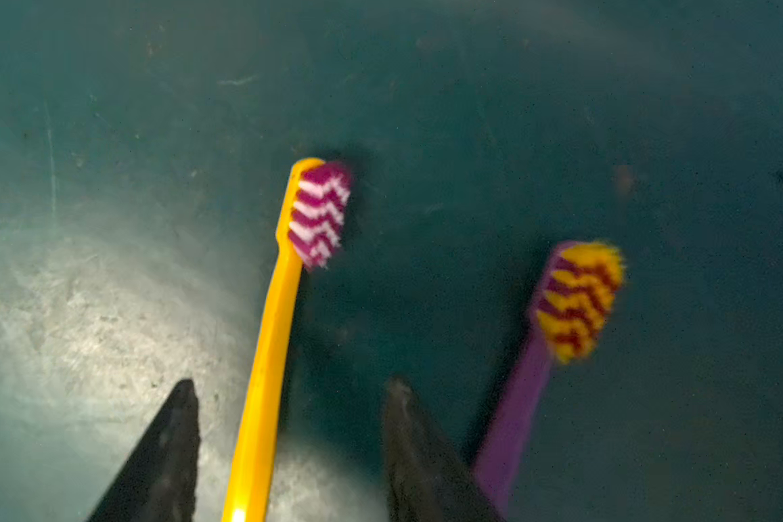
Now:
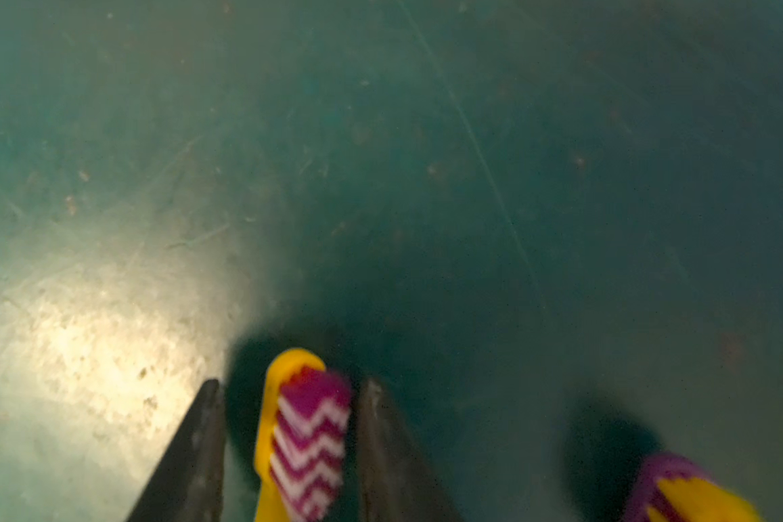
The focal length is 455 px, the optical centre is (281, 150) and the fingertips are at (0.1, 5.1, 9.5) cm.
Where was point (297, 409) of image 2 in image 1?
[313, 182]
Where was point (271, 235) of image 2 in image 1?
[297, 80]
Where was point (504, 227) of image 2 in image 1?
[468, 86]
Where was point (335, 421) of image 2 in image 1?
[339, 194]
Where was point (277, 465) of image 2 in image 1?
[295, 225]
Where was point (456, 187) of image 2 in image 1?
[435, 54]
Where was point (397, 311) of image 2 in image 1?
[387, 138]
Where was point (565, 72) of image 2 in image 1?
out of view
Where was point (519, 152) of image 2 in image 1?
[483, 34]
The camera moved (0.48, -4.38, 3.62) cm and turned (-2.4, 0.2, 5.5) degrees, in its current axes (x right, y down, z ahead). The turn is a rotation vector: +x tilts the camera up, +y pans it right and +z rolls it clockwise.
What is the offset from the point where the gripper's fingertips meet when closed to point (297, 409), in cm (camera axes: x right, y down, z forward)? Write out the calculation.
Same point in image 1: (313, 182)
Lens distortion: small
Without the rotation = (313, 182) rotated by (2.4, -0.2, -5.5) degrees = (313, 160)
Shift in y = 160 - 409 = -249 px
Pixels from centre = 160 - 150 = 10 px
Depth = (focal length × move down - pixels from centre × move ahead) / shift = (455 × (-4.38) - 10 × 3.62) / (-249) = (-1992.9 - 36.2) / (-249) = -2029.1 / (-249) = 8.1 cm
Right of the camera ≈ 0.3 cm
Down from the camera ≈ 4.3 cm
From the fingertips = (right, down, depth) - fingertips = (0.3, 4.3, 8.1) - (0.1, 5.1, 9.5) = (0.2, -0.8, -1.4) cm
Is that point where the fingertips would close? maybe
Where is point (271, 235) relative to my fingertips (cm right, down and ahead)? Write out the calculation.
Same point in image 1: (297, 80)
Lens distortion: small
Without the rotation = (297, 80) rotated by (2.4, -0.2, -5.5) degrees = (288, 59)
Shift in y = 59 - 235 = -176 px
Pixels from centre = 59 - 150 = -91 px
Depth = (focal length × move down - pixels from centre × move ahead) / shift = (455 × (-4.38) - (-91) × 3.62) / (-176) = (-1992.9 - (-329.42)) / (-176) = -1663.48 / (-176) = 9.5 cm
Right of the camera = (x - centre x) × depth / focal length = (271 - 281) × 9.5 / 455 = -0.2 cm
Down from the camera = (y - centre y) × depth / focal length = (235 - 150) × 9.5 / 455 = 1.8 cm
From the fingertips = (right, down, depth) - fingertips = (-0.2, 1.8, 9.5) - (0.1, 5.1, 9.5) = (-0.3, -3.3, 0.0) cm
Is that point where the fingertips would close? no
